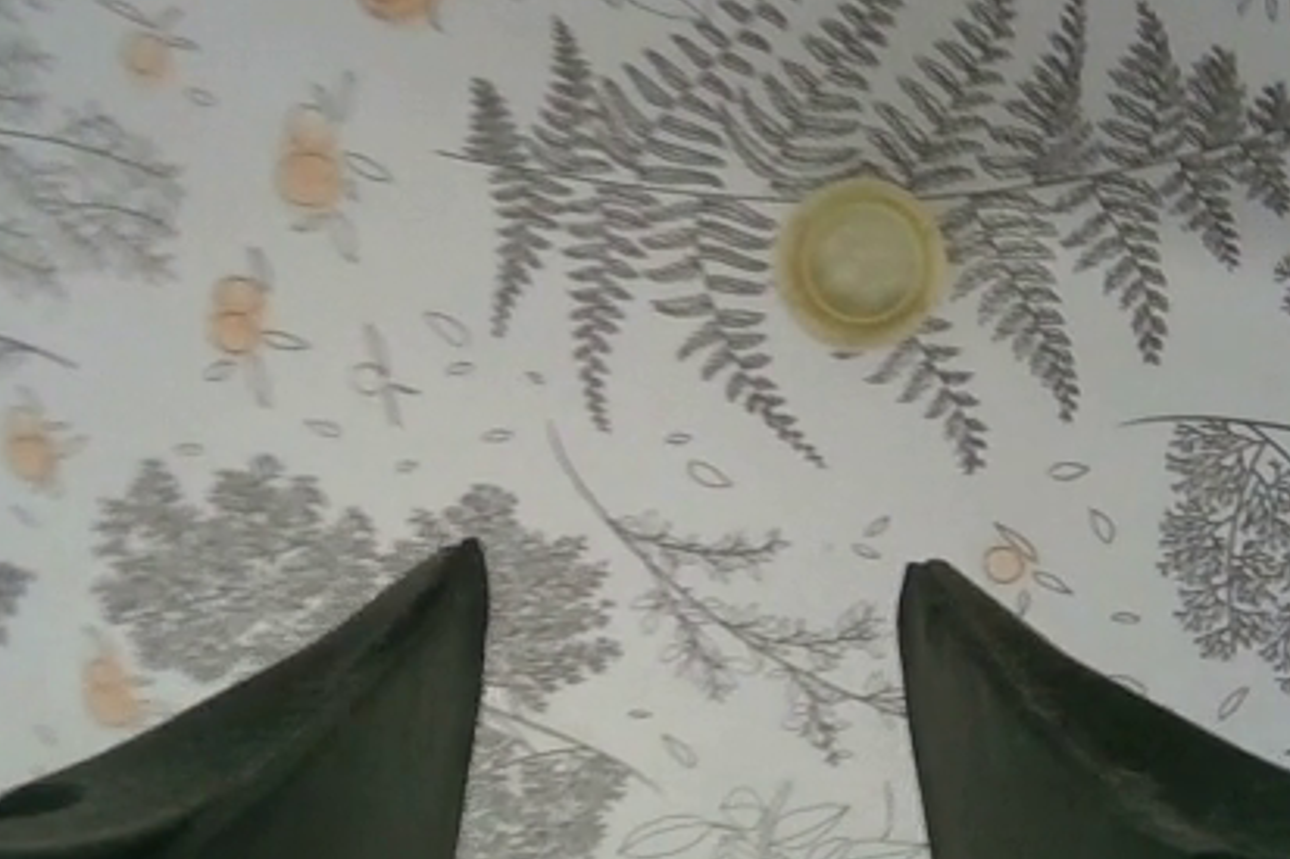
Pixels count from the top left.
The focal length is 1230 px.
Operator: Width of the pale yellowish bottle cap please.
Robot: Around 3.0 cm.
